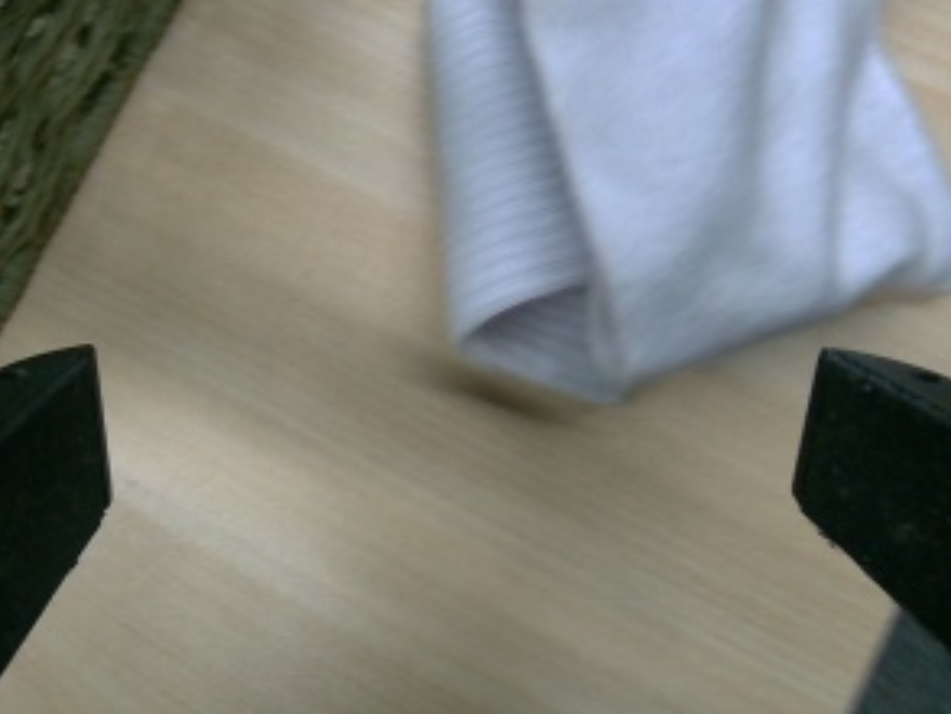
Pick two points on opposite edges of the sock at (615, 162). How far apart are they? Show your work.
Actual size ≈ 9.0 cm
Edge pixels: (438, 180), (926, 133)
Size in pixels = √((926 − 438)² + (180 − 133)²) = 490 px
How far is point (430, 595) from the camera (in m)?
0.141
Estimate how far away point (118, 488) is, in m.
0.148
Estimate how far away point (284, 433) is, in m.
0.146
